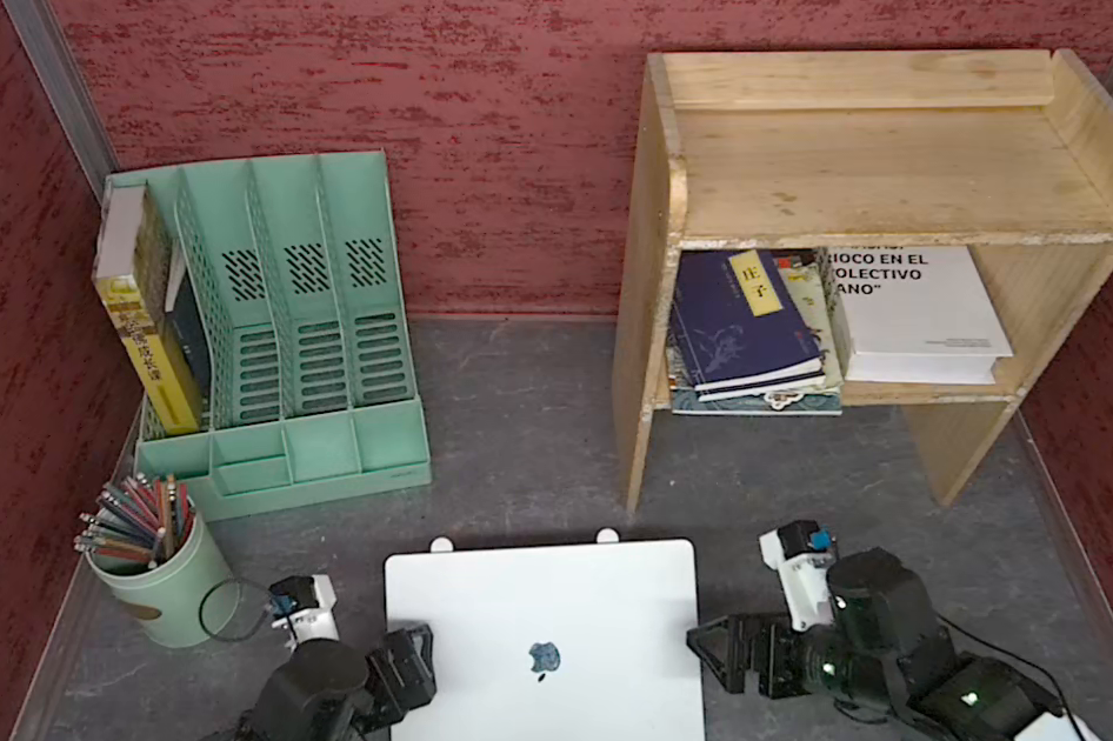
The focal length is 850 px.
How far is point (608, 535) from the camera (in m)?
0.854
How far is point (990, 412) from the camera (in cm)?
89.5
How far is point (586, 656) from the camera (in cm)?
82.8
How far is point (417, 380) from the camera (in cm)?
114.9
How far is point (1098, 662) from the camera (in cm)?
93.1
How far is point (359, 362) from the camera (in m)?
1.173
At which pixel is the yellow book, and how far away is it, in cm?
(120, 254), 91.3 cm
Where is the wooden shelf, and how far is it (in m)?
(1046, 174), 0.758 m
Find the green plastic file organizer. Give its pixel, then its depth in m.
(287, 275), 1.165 m
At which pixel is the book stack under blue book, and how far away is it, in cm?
(826, 399), 86.3 cm
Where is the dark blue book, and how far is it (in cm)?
(740, 331), 88.8 cm
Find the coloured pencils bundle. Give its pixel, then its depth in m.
(135, 522), 0.865 m
